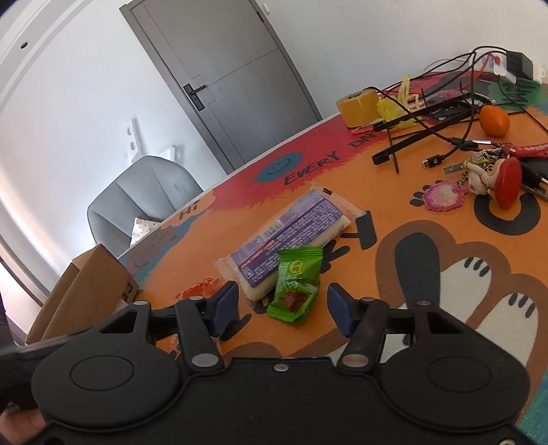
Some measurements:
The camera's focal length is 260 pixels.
[request] Quick check: how far is the small green crinkled sachet seen at (296, 282) from the long purple-and-cream wrapped bar seen at (291, 233), in cm?
[reply] 5.4
[request] The small green crinkled sachet length, in cm?
[reply] 6.1
[request] Could a parallel gripper set to 1 cm close around the small green crinkled sachet? True or false?
[reply] False
[request] depth of the small green crinkled sachet
Give it in cm.
[reply] 18.5
